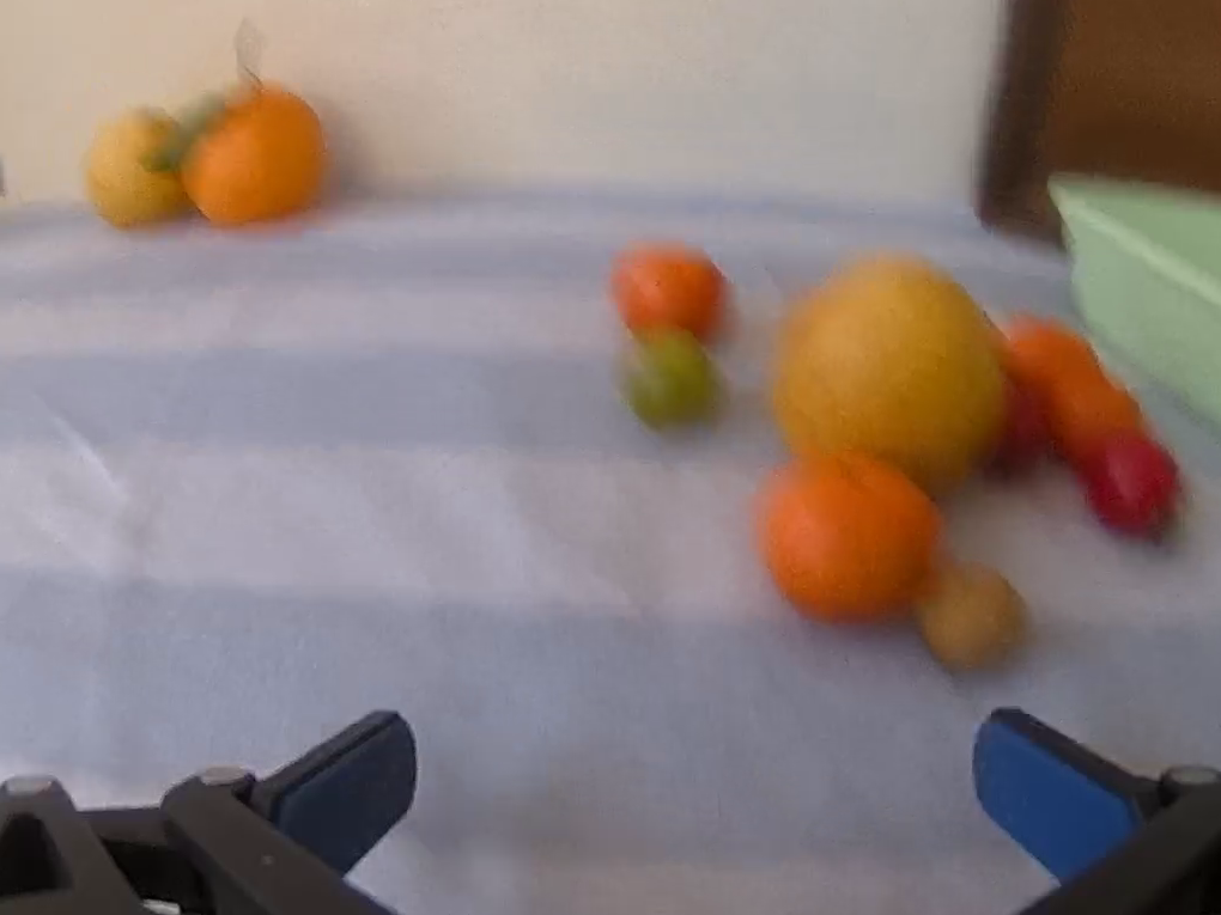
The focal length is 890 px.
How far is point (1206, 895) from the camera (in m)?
0.077
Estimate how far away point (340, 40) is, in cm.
43.5
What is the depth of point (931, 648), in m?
0.210
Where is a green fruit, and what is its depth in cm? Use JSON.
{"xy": [669, 376], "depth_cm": 26.3}
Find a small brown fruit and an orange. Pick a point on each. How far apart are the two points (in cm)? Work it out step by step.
Small brown fruit: at (971, 614), depth ≈ 19.5 cm
Orange: at (846, 536), depth ≈ 19.7 cm
Offset in the image plane ≈ 3.4 cm
Depth offset = 19.7 − 19.5 = 0.2 cm
Straight-line distance = √(offset in the image plane² + depth offset²) = √(3.4² + 0.2²) = 3.4 cm
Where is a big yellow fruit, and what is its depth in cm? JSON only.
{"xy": [885, 376], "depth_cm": 22.0}
